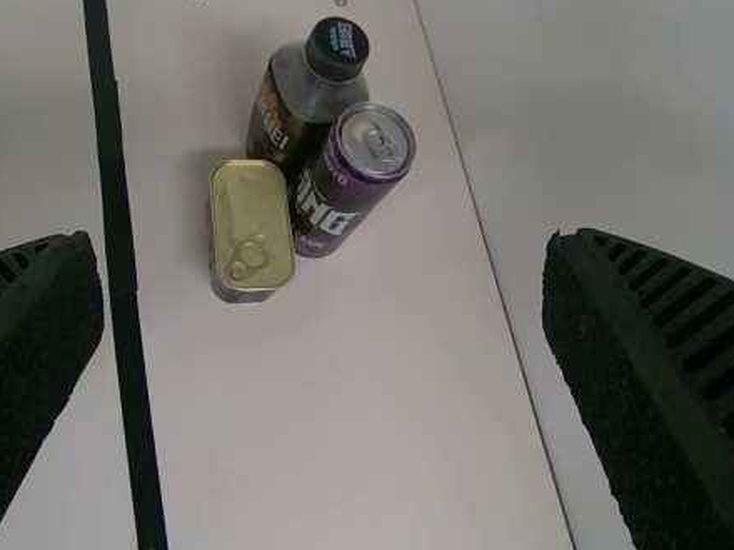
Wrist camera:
Query: Suppose the image is cut down the middle and the two halves trade places. Would the black strip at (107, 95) then sit in the right-hand half?
Result: Yes
Query: Consider two statements: the black strip is to the right of the bottle at (314, 82), and the black strip is to the left of the bottle at (314, 82). Which statement fails, the second claim or the first claim?
Result: The first claim
